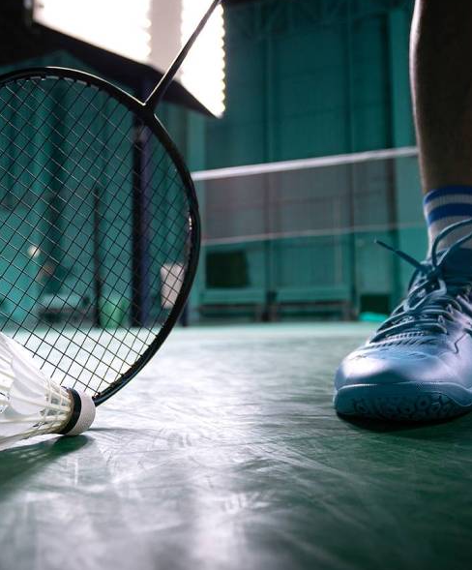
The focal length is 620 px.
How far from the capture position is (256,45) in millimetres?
6903

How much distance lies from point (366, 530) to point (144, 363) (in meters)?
0.33

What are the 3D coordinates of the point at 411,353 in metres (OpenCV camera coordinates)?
(0.15, 0.06, 0.53)

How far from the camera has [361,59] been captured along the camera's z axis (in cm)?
632

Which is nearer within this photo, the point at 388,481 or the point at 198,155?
the point at 388,481

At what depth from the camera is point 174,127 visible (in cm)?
649

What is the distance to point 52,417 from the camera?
0.46 meters

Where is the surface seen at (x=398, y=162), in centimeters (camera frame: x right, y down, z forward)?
(115, -87, 437)

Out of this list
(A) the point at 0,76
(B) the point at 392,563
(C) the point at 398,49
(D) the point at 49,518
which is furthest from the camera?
(C) the point at 398,49

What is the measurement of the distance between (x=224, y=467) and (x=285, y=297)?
18.3ft

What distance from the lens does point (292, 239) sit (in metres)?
6.82

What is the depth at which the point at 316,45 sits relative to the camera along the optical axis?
260 inches

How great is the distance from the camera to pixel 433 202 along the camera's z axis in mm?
714

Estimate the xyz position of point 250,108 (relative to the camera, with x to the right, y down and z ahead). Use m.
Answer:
(0.16, -1.99, 6.91)

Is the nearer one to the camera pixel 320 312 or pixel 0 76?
pixel 0 76

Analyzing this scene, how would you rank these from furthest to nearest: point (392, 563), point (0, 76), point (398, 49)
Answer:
point (398, 49) → point (0, 76) → point (392, 563)

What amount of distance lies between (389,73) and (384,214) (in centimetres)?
238

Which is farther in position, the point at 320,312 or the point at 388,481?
the point at 320,312

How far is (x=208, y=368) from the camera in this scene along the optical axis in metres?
1.09

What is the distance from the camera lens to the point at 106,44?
331 cm

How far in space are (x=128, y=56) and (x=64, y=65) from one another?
424 centimetres

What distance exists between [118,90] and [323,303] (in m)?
5.46

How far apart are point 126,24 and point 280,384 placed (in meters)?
3.12
